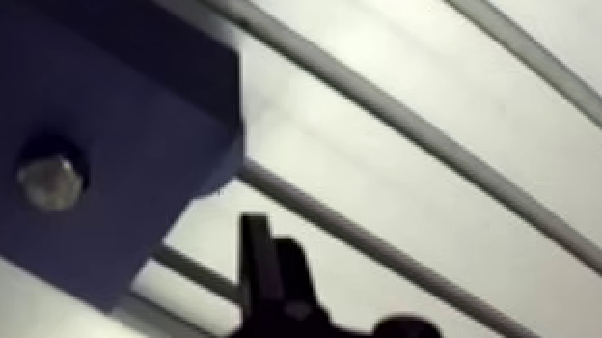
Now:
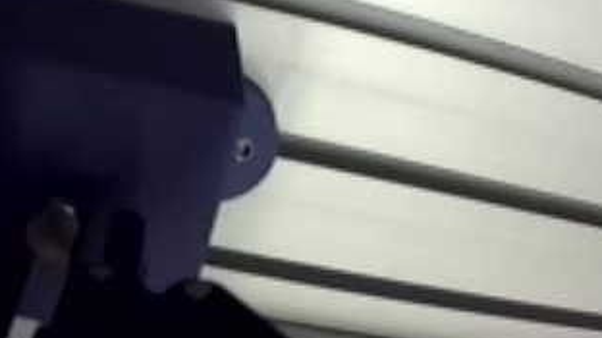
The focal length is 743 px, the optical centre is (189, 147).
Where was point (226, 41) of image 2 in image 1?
[231, 68]
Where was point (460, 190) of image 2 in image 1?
[376, 254]
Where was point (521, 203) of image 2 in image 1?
[424, 282]
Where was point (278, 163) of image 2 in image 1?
[233, 182]
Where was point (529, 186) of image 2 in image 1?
[436, 269]
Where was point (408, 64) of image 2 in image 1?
[370, 133]
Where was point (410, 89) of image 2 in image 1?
[364, 154]
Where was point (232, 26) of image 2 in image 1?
[237, 54]
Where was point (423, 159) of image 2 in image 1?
[355, 217]
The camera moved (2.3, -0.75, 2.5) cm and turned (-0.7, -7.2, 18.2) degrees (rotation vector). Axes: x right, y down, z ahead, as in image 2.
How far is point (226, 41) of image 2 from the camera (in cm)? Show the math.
Match in image 1: (231, 68)
Lens distortion: small
Without the rotation = (231, 68) rotated by (0.7, 7.2, -18.2) degrees = (296, 34)
Parallax in x = 296 - 226 = 70 px
Pixels from centre = 296 - 189 = 107 px
Depth = (focal length * move right - pixels from centre * move ahead) / parallax = (743 * 2.3 - 107 * 2.5) / 70 = (1708.9 - 267.5) / 70 = 1441.4 / 70 = 20.6 cm
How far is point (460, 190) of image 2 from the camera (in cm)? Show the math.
Match in image 1: (376, 254)
Lens distortion: too large to triangulate
Depth by eye ~ 26.0 cm
